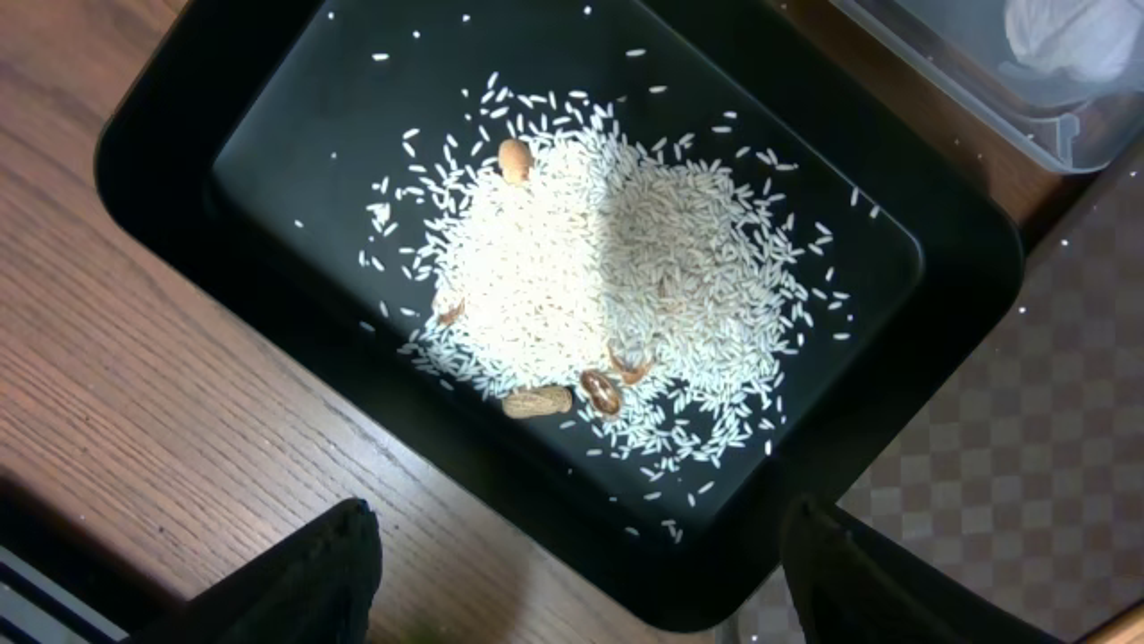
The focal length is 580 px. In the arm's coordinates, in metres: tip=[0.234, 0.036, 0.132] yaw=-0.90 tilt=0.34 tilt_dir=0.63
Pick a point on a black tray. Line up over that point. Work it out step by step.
Black tray: pixel (224, 163)
Going straight down, the gripper lands at: (568, 369)
Gap right in the picture: about -0.136 m
Gap up in the picture: about 0.080 m
Picture right, in the arm's axes = (cos(yaw), sin(yaw)) = (cos(-0.90), sin(-0.90)) = (0.622, -0.783)
Picture up, in the arm's axes = (-sin(yaw), cos(yaw)) = (0.783, 0.622)
Move = gap right * picture right + gap up * picture up = -0.136 * (0.622, -0.783) + 0.080 * (0.783, 0.622) = (-0.022, 0.156) m
Goal = tip + move = (0.234, 0.036) + (-0.022, 0.156) = (0.212, 0.192) m
Distance to move = sqrt((-0.022)^2 + 0.156^2) = 0.158 m
Lined up before moving (within 0.02 m)? 0.158 >= 0.02, so no
